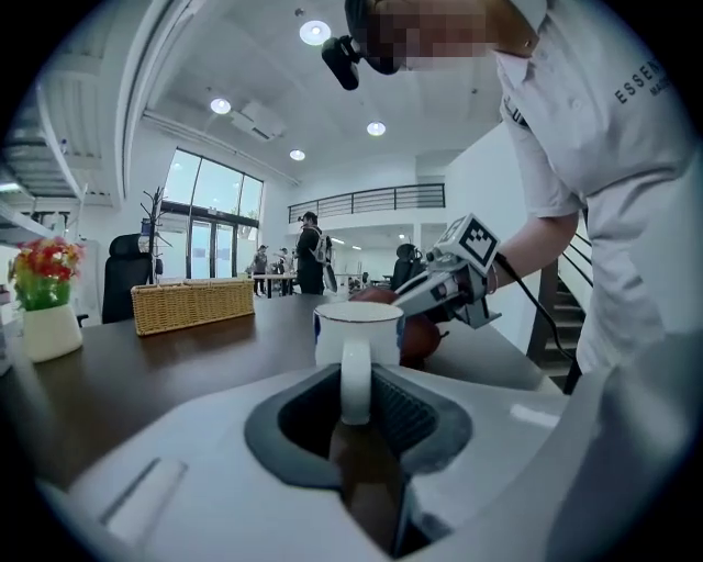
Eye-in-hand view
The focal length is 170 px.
Operator: Kindly provide the distance between the surface at (236, 186) and the surface at (419, 170). [meters] Format: JSON
Robot: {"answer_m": 6.01}
Operator: Give me the difference in range between the surface at (236, 186) and the surface at (210, 366), the first being farther. [meters] Format: JSON
Robot: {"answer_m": 4.40}
Operator: How far off is the surface at (342, 212) from whoever took this picture? [meters] Format: JSON
Robot: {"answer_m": 5.37}
